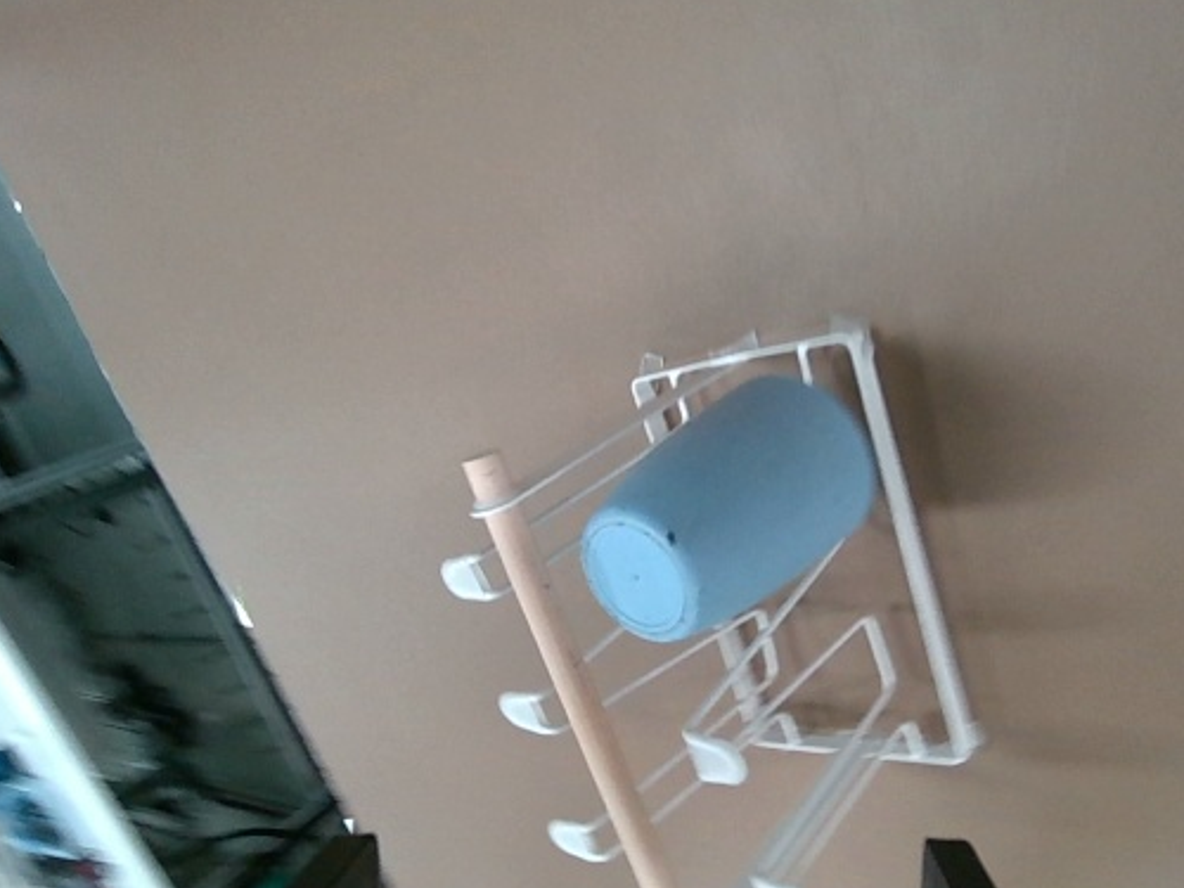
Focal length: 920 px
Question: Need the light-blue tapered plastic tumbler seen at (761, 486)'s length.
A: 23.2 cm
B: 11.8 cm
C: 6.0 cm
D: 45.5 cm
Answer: B

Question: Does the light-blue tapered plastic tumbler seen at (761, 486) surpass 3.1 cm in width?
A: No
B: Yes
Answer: B

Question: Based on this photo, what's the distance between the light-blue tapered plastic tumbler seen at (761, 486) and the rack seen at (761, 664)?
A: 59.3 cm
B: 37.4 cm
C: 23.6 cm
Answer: C

